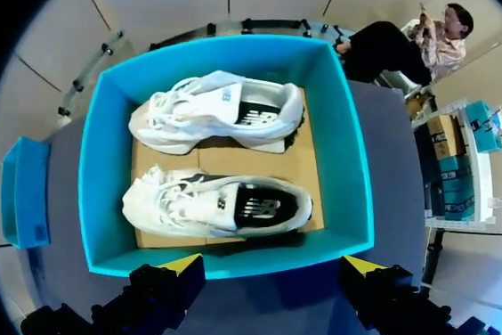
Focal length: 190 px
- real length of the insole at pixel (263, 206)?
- Approximately 7.0 centimeters.
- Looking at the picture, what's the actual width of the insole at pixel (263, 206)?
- Approximately 4.6 centimeters.
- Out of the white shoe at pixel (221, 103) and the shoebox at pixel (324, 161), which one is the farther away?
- The shoebox.
